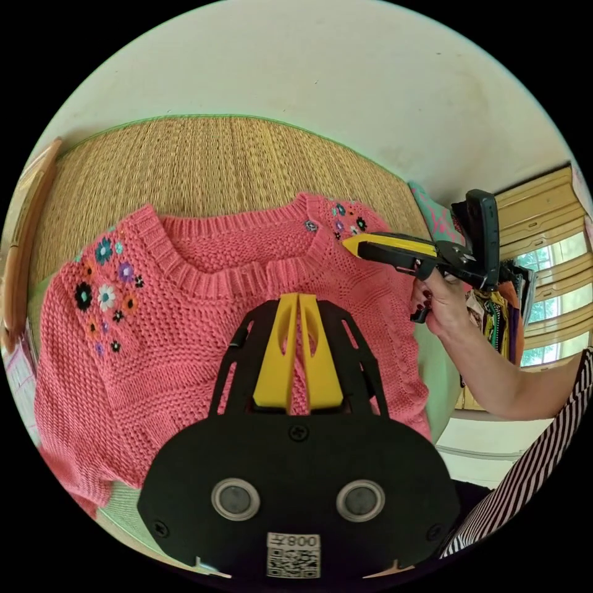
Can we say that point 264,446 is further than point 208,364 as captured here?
No

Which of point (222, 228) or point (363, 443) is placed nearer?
point (363, 443)

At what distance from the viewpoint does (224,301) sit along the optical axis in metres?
0.140

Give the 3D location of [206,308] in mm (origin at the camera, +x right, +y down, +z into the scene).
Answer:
(-79, 6, 137)

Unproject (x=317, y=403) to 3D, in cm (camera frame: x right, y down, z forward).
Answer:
(0.8, 4.0, 6.2)

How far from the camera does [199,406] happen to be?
0.122 metres

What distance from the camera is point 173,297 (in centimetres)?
12.7

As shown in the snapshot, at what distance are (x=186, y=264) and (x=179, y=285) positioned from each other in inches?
0.79

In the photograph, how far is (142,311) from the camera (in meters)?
0.111

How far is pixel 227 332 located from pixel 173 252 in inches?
3.41

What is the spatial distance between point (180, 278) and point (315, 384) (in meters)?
0.139

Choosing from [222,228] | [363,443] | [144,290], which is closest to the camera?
[363,443]

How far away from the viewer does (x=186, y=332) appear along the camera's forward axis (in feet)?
0.428

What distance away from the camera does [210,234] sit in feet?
0.495

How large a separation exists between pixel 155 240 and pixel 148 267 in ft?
0.084

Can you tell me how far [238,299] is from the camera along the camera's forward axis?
14.5 cm

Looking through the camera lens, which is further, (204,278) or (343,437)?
(204,278)

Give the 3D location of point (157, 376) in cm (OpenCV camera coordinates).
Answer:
(-12.4, 6.5, 11.4)

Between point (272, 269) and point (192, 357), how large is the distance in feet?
0.358

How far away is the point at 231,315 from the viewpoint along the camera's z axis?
0.143m

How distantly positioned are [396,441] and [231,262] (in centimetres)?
17.2

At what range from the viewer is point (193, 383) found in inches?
4.96

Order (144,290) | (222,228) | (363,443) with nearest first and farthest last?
(363,443) < (144,290) < (222,228)
